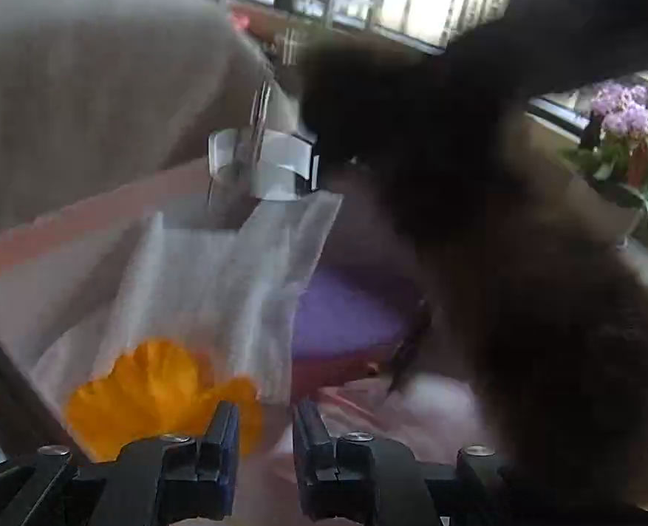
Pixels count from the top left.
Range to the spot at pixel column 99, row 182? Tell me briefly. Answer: Maybe 28.9 cm.
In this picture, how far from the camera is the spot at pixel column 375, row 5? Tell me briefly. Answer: 210.8 cm, roughly.
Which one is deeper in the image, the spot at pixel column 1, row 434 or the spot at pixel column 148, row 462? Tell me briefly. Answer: The spot at pixel column 1, row 434.
